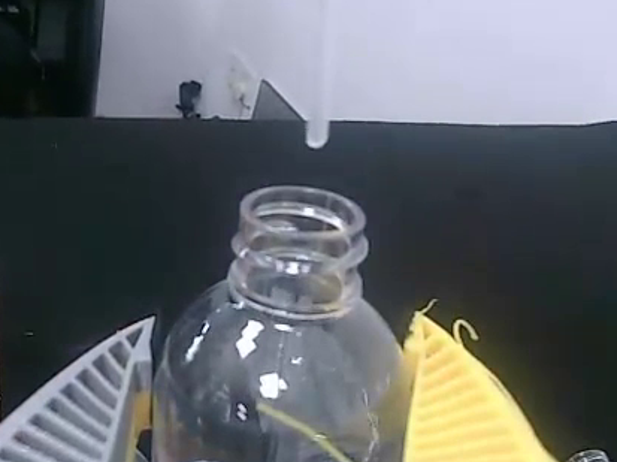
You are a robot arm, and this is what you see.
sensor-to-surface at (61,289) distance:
347mm
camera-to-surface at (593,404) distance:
374mm
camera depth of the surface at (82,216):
411mm
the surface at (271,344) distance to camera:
106mm
